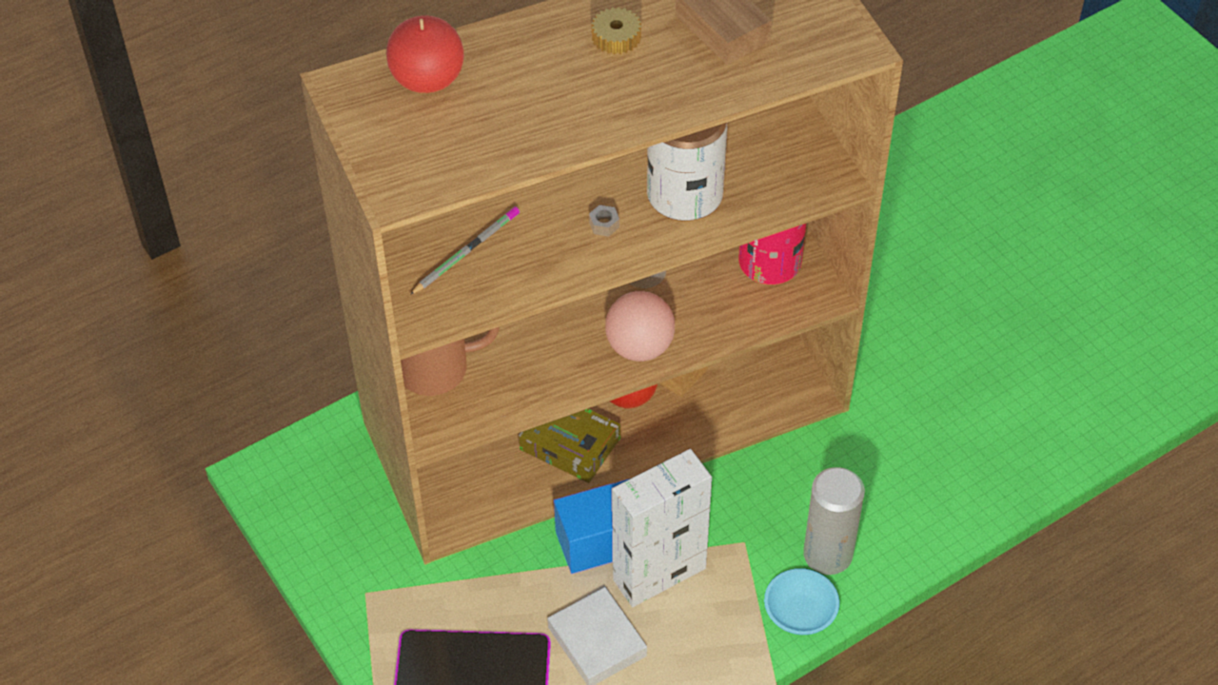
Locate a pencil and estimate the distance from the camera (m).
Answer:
[466, 249], 1.920 m

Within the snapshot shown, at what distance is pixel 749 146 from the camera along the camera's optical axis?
2.006 meters

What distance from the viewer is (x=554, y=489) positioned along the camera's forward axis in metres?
2.197

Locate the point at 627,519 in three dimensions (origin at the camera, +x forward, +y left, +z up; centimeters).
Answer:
(199.0, -1.8, -17.5)

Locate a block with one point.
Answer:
(586, 527)

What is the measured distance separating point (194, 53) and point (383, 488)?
6.239 feet

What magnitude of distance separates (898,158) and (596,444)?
585 millimetres

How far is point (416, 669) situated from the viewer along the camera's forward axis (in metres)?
2.063

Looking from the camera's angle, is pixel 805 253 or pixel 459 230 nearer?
pixel 459 230

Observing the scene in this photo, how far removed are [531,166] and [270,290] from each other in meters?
1.857

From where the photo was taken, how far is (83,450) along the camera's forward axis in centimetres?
333.0

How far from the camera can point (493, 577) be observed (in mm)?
2137

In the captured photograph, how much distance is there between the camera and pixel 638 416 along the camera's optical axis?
225.4 cm

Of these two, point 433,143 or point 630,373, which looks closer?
point 433,143

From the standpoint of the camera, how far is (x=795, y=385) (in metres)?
2.278

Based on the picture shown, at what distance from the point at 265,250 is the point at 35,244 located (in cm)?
41.2

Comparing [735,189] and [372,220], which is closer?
[372,220]

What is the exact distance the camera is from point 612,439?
220.8cm

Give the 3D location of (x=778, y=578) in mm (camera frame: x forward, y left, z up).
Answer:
(2109, -178, -247)
